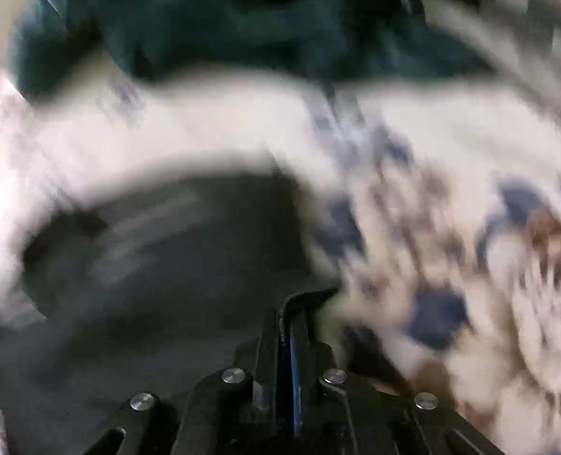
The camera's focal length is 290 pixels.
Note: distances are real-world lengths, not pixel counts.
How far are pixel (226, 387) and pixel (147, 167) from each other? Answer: 8.4in
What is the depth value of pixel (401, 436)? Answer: 2.5in
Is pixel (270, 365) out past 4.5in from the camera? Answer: nope
